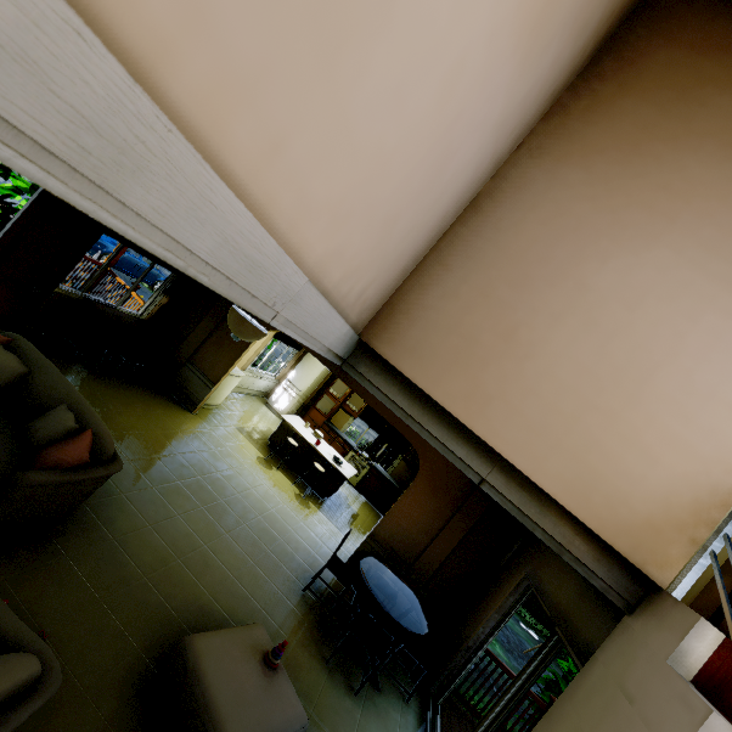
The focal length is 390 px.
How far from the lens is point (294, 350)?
12.2 meters

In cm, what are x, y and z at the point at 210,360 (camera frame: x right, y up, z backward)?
(-307, 12, -775)

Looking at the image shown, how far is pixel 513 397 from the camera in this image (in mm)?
2015

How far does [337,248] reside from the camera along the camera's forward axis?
4.45ft

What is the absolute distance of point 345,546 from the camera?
24.7ft

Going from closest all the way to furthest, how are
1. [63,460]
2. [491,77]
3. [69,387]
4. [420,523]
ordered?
[491,77] → [63,460] → [69,387] → [420,523]

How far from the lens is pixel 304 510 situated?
7.60 m

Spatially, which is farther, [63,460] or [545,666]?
[545,666]

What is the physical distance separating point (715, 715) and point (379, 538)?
582 cm

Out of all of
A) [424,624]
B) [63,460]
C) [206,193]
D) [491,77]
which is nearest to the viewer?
[206,193]

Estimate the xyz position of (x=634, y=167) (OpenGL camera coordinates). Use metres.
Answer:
(1.46, 1.08, -2.07)

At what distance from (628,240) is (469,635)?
5.72 meters

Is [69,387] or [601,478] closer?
[601,478]

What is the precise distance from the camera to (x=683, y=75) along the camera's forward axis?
209cm

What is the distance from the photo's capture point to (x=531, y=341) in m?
2.04

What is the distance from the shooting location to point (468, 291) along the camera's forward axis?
213 cm

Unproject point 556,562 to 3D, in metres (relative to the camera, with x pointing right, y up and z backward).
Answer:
(2.42, -2.49, -4.96)

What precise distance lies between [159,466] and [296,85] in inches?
226

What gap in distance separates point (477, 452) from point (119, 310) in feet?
23.9

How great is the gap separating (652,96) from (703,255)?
955 millimetres

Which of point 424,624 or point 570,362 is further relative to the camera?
point 424,624

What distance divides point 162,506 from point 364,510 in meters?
6.25

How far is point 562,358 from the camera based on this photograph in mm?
2000
